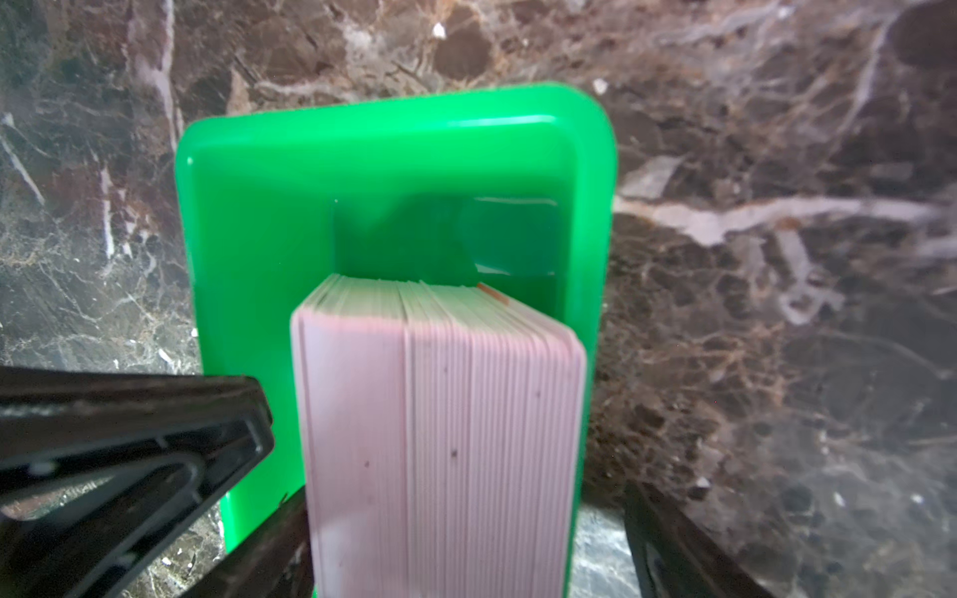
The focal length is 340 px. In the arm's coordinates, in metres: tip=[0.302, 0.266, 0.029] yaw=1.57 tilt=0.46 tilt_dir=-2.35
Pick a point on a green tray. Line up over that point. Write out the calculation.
Green tray: at (403, 206)
Going straight down, the gripper lands at: (493, 465)
Error right in the picture ≈ -0.028 m
Error up in the picture ≈ 0.078 m
Picture right, in the arm's axes = (cos(yaw), sin(yaw)) = (cos(1.57), sin(1.57)) = (0.001, 1.000)
Picture up, in the arm's axes = (-sin(yaw), cos(yaw)) = (-1.000, 0.001)
Move = error right × picture right + error up × picture up = -0.028 × (0.001, 1.000) + 0.078 × (-1.000, 0.001) = (-0.078, -0.028) m
New position = tip + move = (0.302, 0.266) + (-0.078, -0.028) = (0.224, 0.238) m
Distance to move = √((-0.078)² + (-0.028)²) = 0.083 m
Lined up already (within 0.02 m)? 0.083 ≥ 0.02, so no
